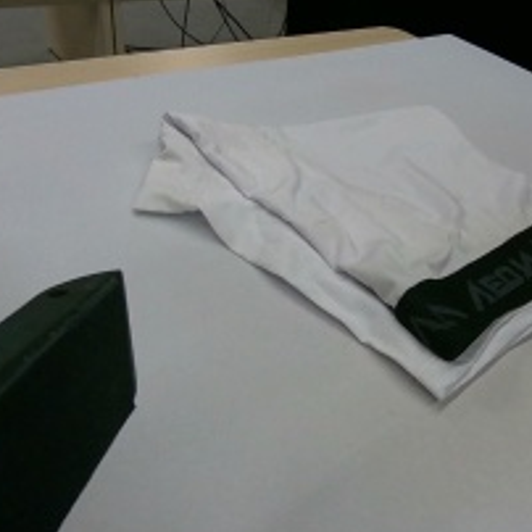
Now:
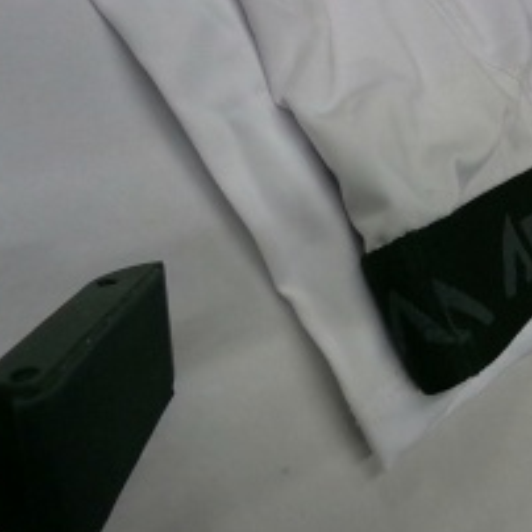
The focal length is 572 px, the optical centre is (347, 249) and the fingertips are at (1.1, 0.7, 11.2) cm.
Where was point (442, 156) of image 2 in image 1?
[420, 264]
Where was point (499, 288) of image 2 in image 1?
[471, 307]
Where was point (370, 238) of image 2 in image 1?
[393, 302]
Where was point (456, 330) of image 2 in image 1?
[446, 322]
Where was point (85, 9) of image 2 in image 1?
[243, 263]
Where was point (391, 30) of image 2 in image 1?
[378, 225]
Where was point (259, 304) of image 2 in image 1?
[355, 350]
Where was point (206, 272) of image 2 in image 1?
[325, 341]
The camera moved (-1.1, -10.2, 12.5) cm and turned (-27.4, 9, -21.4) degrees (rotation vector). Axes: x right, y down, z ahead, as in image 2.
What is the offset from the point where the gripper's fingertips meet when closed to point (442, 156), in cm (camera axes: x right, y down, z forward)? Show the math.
Match in image 1: (420, 264)
Lens distortion: small
Without the rotation = (420, 264) rotated by (27.4, -9, 21.4) degrees = (376, -9)
Disparity in y = -9 - 156 = -165 px
Pixels from centre = -9 - 249 = -258 px
Depth = (focal length * move down - pixels from centre * move ahead) / disparity = (572 * (-10.2) - (-258) * 12.5) / (-165) = (-5834.4 - (-3225)) / (-165) = -2609.4 / (-165) = 15.8 cm
Right of the camera = (x - centre x) * depth / focal length = (442 - 347) * 15.8 / 572 = 2.6 cm
Down from the camera = (y - centre y) * depth / focal length = (156 - 249) * 15.8 / 572 = -2.6 cm
Offset = (right, down, depth) - fingertips = (2.6, -2.6, 15.8) - (1.1, 0.7, 11.2) = (1.5, -3.3, 4.6) cm
Between the fingers? no
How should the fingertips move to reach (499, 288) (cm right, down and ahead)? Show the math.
Match in image 1: (471, 307)
Lens distortion: small
Without the rotation = (471, 307) rotated by (27.4, -9, 21.4) degrees = (406, 58)
Disparity in y = 58 - 288 = -230 px
Pixels from centre = 58 - 249 = -191 px
Depth = (focal length * move down - pixels from centre * move ahead) / disparity = (572 * (-10.2) - (-191) * 12.5) / (-230) = (-5834.4 - (-2387.5)) / (-230) = -3446.9 / (-230) = 15.0 cm
Right of the camera = (x - centre x) * depth / focal length = (499 - 347) * 15.0 / 572 = 4.0 cm
Down from the camera = (y - centre y) * depth / focal length = (288 - 249) * 15.0 / 572 = 1.0 cm
Offset = (right, down, depth) - fingertips = (4.0, 1.0, 15.0) - (1.1, 0.7, 11.2) = (2.9, 0.3, 3.8) cm
Between the fingers? no
